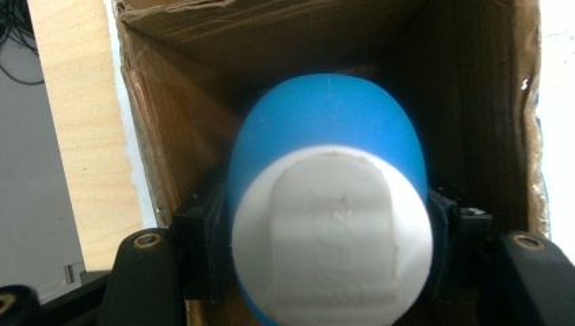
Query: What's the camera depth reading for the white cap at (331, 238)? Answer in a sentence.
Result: Its depth is about 6.3cm.
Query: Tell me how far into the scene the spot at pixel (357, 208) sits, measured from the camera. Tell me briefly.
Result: 6.3cm.
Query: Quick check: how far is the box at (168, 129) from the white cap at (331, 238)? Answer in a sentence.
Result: I get 5.9cm.
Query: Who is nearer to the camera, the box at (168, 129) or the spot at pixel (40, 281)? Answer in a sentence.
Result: The box at (168, 129) sits closer.
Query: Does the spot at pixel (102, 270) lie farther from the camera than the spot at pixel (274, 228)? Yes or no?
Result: Yes.
